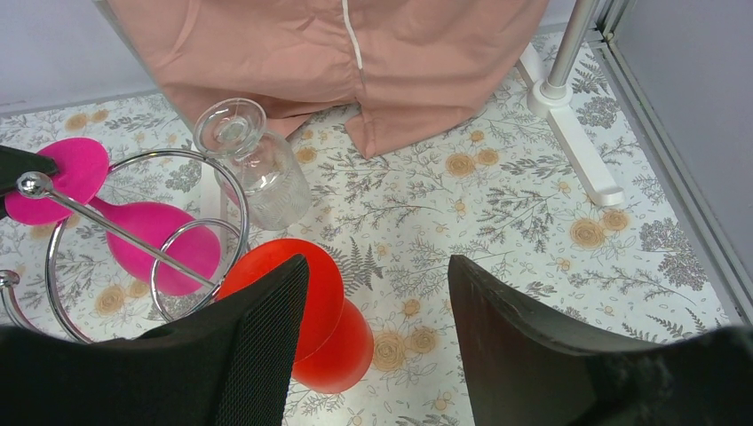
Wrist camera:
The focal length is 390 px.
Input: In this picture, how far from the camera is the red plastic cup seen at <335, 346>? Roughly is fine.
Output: 26 cm.
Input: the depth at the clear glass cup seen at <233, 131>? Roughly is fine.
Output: 29 cm.
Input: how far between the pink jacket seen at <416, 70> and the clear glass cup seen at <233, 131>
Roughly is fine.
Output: 27 cm.
